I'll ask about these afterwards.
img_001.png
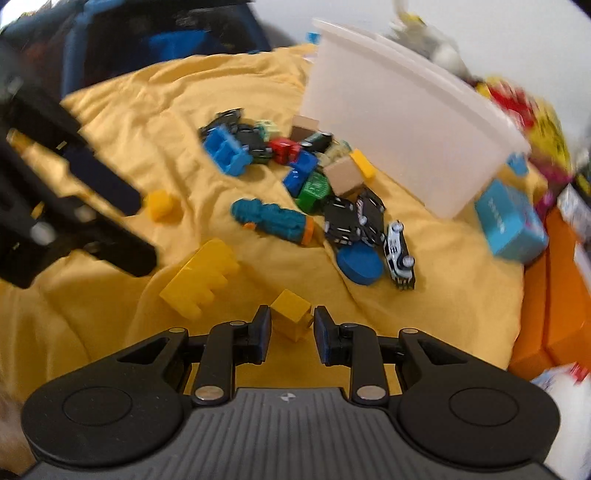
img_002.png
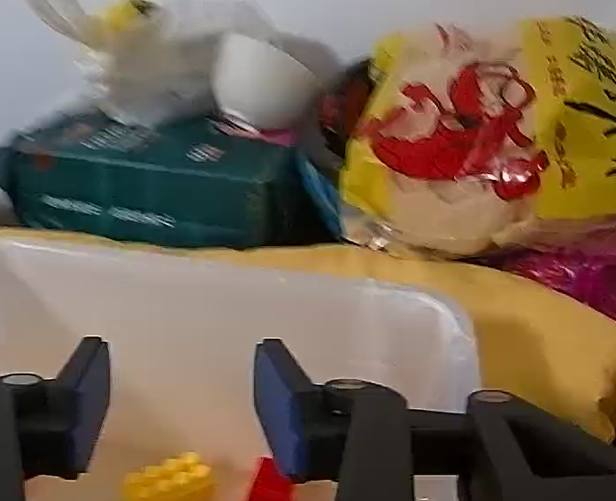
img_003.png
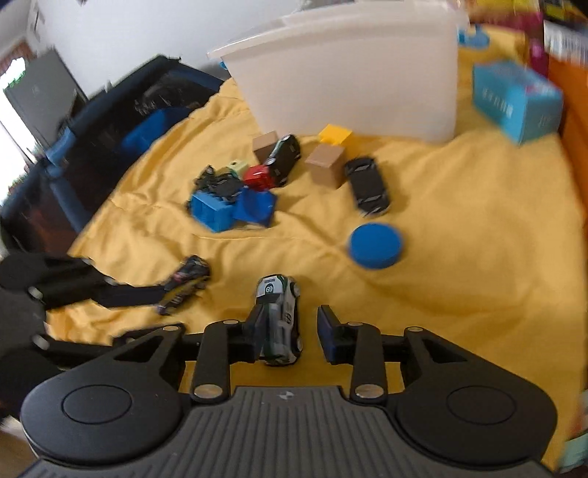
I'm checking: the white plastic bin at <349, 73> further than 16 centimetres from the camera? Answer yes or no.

yes

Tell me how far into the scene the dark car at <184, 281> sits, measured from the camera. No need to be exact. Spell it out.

twenty-two centimetres

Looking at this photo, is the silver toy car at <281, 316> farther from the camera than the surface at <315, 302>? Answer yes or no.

no

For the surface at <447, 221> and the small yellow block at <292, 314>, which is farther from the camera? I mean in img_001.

the surface at <447, 221>

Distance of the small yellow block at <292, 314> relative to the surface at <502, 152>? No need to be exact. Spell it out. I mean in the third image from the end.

twenty-five centimetres

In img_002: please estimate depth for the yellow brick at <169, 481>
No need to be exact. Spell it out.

thirty-five centimetres

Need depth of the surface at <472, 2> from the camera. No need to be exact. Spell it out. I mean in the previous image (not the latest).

fifty-nine centimetres

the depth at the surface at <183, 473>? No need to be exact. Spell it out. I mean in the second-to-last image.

thirty-six centimetres

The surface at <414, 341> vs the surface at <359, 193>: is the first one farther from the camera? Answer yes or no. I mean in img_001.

no

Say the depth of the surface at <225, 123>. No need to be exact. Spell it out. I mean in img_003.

forty centimetres

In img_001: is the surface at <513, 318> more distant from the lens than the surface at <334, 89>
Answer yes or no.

no

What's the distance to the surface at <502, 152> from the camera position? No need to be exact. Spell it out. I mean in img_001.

twenty centimetres

